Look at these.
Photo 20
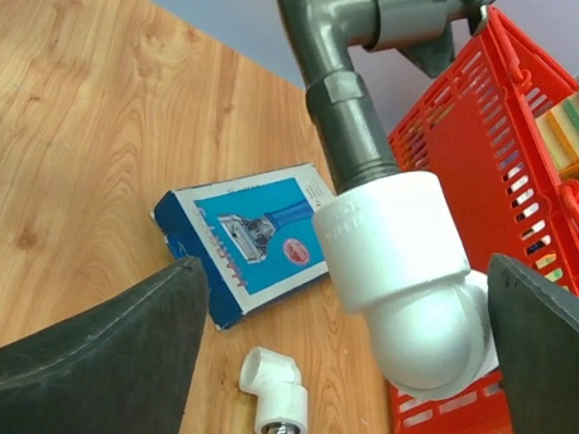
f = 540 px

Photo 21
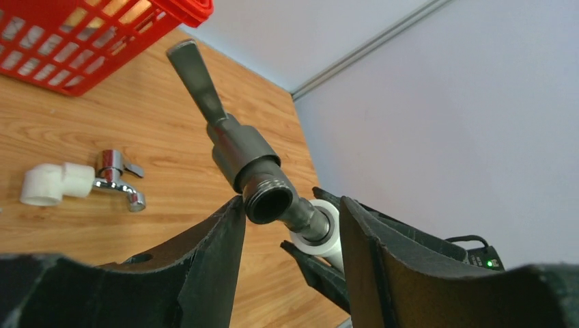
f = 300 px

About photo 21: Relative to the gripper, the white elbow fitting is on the left.
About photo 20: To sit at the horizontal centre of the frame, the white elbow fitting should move left.
